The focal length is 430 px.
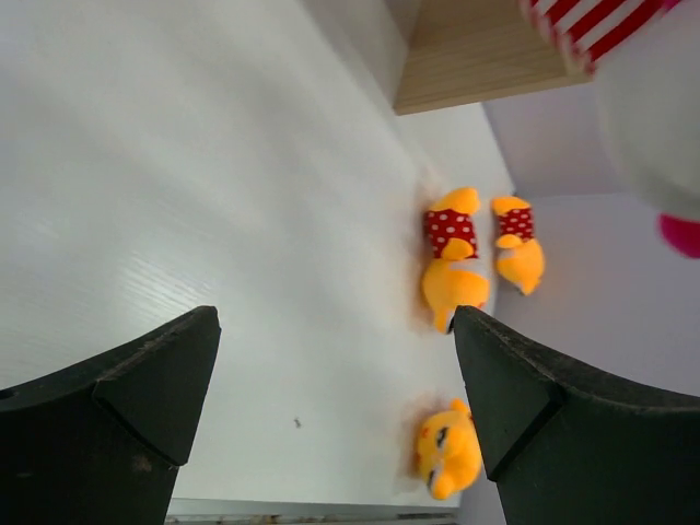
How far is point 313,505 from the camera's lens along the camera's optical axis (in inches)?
17.25

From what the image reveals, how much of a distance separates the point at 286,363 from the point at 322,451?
0.382 ft

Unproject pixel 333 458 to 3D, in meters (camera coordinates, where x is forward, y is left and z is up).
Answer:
(0.458, 0.022, -0.205)

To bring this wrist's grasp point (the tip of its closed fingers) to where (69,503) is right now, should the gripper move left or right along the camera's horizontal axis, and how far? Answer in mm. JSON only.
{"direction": "left", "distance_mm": 44}

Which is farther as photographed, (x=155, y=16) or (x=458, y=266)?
(x=458, y=266)

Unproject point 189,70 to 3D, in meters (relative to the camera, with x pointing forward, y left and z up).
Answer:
(0.300, 0.116, 0.140)

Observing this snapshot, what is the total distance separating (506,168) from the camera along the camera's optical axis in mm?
960

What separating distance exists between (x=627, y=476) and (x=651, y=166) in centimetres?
19.6

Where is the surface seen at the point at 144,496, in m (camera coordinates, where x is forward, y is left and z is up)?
(0.098, 0.048, -0.053)

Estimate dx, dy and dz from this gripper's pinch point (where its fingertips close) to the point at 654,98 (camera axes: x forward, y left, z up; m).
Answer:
(0.046, -0.145, 0.094)

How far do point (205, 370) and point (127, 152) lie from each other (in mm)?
192

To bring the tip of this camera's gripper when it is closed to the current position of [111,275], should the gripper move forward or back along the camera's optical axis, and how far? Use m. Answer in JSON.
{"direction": "forward", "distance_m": 0.113}

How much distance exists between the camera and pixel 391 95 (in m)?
0.528

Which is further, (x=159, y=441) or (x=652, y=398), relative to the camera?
(x=159, y=441)

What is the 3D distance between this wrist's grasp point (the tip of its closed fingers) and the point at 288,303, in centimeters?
25.0

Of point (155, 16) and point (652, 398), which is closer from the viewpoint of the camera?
point (652, 398)

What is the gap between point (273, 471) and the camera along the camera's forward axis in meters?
0.385

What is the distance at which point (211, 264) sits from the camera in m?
0.322

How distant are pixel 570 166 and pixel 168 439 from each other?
973 mm

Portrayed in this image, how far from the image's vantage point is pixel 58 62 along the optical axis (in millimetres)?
234

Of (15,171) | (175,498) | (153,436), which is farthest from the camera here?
(175,498)

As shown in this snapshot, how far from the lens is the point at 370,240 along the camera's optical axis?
502 millimetres

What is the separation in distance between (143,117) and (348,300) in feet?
0.886

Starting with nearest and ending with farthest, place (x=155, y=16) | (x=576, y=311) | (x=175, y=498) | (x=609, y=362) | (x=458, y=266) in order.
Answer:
(x=155, y=16), (x=175, y=498), (x=458, y=266), (x=609, y=362), (x=576, y=311)

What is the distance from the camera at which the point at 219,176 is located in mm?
325

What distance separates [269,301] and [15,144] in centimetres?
20.7

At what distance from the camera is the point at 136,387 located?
0.094m
